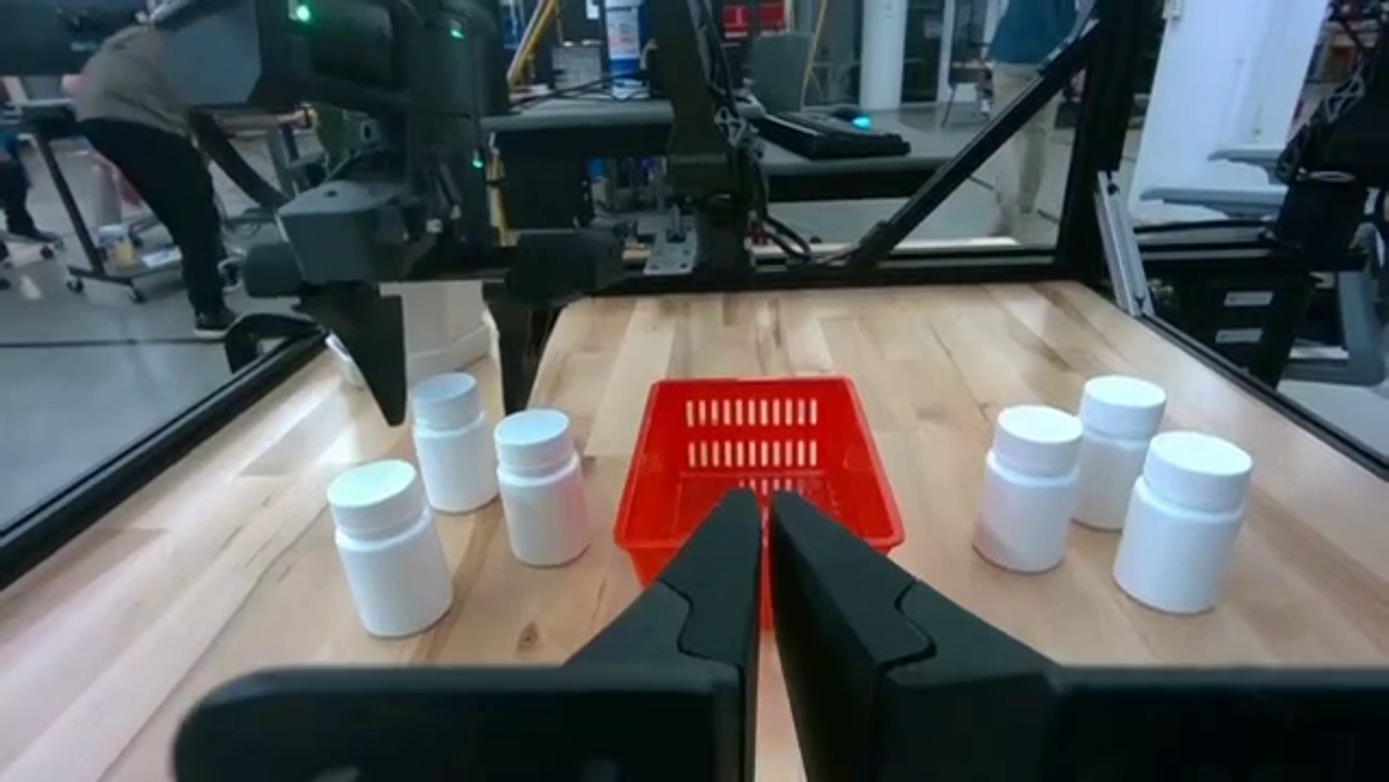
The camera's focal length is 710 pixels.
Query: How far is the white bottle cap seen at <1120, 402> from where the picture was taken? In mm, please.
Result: approx. 276 mm
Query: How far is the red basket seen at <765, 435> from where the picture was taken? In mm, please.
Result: approx. 359 mm
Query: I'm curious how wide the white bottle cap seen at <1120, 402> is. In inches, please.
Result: approx. 1.2 in
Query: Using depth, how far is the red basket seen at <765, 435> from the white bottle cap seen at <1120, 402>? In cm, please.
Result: approx. 15.8 cm
